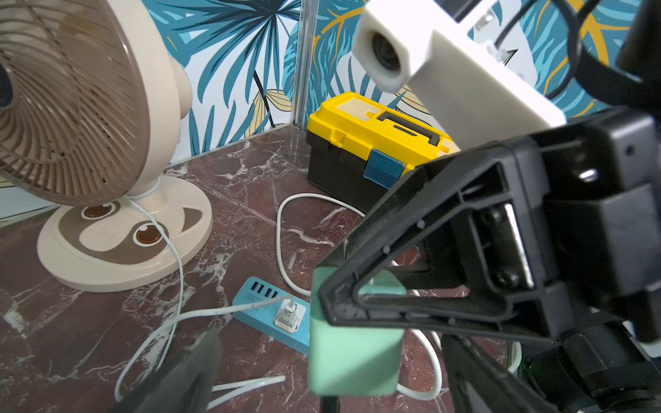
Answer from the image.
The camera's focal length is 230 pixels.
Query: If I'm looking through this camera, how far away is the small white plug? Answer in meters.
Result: 0.312
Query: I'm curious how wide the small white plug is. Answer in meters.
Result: 0.034
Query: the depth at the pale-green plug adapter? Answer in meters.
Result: 0.095
